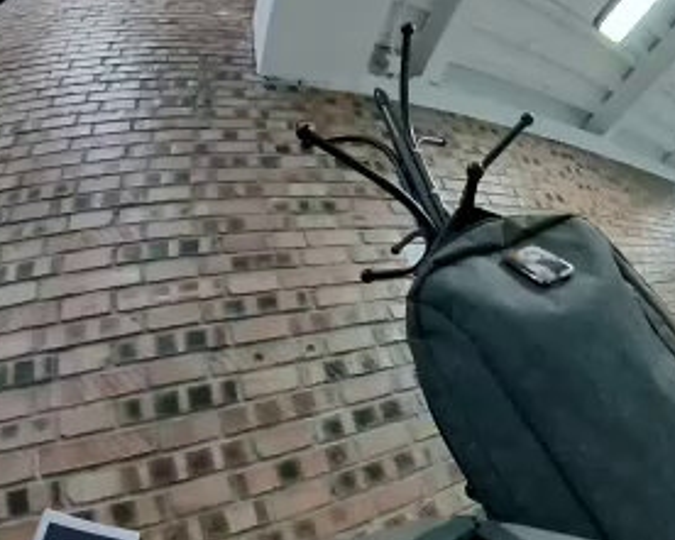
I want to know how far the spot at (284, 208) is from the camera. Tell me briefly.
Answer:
That's 1058 mm.
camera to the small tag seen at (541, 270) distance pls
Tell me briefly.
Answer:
Roughly 305 mm.
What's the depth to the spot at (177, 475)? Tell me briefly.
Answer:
Close to 649 mm.
